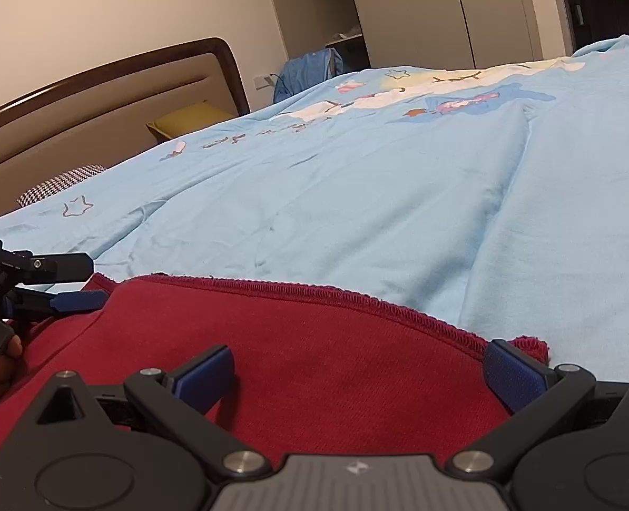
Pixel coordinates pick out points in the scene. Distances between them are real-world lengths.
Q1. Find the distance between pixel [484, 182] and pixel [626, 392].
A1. about 223mm

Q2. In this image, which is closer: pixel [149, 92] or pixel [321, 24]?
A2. pixel [149, 92]

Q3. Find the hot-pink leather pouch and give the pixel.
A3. no hot-pink leather pouch in view

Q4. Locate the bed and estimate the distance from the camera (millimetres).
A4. [513, 204], 222mm

